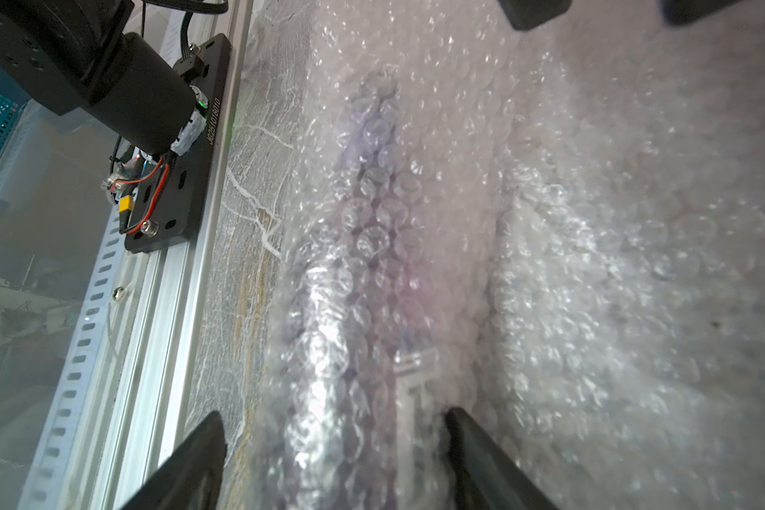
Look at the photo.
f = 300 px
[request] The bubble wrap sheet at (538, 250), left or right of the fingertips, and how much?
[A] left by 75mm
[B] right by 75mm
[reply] [B]
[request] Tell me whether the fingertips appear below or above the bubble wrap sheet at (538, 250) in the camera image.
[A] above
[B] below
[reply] [B]
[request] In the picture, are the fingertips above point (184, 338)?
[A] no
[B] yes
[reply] [A]
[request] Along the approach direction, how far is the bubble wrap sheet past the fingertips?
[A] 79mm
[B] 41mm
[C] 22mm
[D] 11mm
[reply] [B]
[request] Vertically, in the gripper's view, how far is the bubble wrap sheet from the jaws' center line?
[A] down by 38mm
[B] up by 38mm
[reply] [B]
